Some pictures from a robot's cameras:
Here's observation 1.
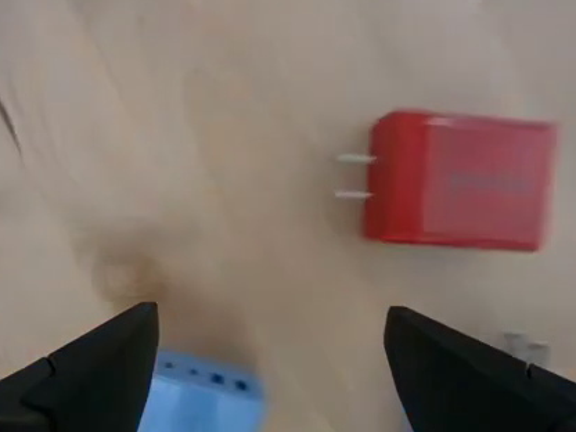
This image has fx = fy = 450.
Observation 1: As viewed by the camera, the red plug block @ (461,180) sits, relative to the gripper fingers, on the right.
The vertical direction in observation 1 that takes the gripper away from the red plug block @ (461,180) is down.
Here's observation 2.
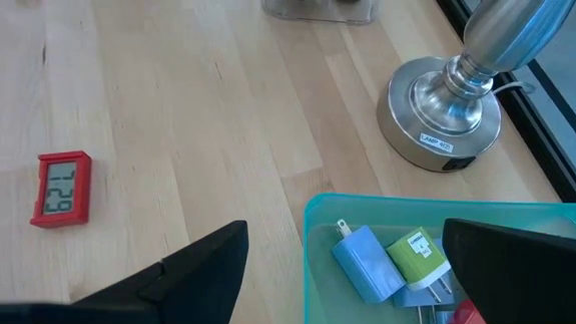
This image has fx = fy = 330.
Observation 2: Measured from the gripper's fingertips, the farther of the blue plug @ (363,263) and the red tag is the red tag.
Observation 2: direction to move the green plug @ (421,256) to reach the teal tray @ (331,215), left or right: left
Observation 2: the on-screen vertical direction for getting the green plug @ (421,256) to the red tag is up
